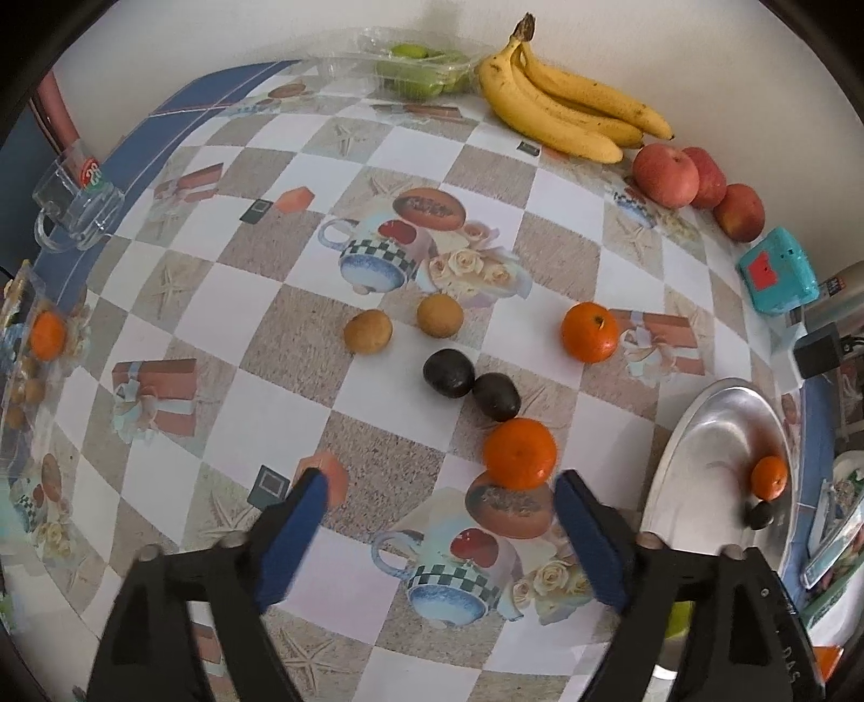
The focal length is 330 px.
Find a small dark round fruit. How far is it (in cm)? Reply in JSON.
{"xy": [448, 369], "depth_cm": 16.6}
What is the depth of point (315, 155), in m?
0.222
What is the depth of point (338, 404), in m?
0.176
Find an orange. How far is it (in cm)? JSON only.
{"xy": [520, 454], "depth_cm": 15.0}
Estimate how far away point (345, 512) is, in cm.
16.1
